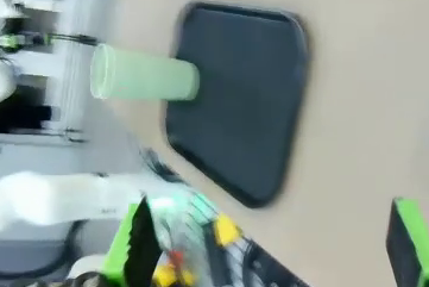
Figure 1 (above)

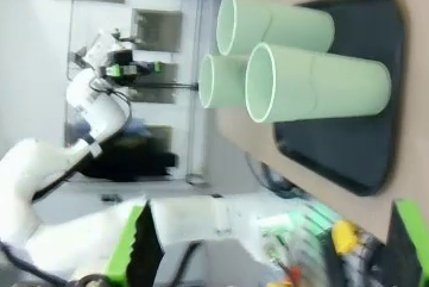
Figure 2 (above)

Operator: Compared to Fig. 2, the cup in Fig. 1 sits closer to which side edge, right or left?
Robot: Left
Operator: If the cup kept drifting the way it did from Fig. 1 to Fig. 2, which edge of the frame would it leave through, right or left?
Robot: Right
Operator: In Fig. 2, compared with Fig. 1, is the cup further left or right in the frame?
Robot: Right
